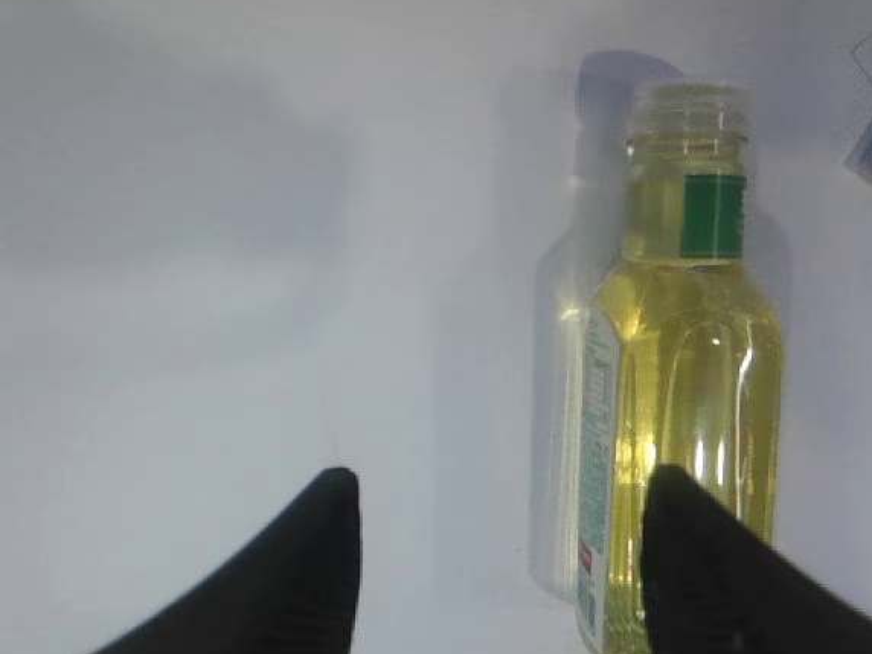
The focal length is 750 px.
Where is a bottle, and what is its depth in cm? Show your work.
Location: (682, 352)
Endpoints: (584, 382), (778, 392)
Span in pixels = sqrt((778 - 584)^2 + (392 - 382)^2) = 194 px
Real span ≈ 6.8 cm
Distance from the camera = focal length * real span / span in pixels = 750 * 6.8 / 194 = 26.3 cm
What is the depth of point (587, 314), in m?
0.299
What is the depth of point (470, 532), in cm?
30.4
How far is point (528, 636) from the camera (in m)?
0.313
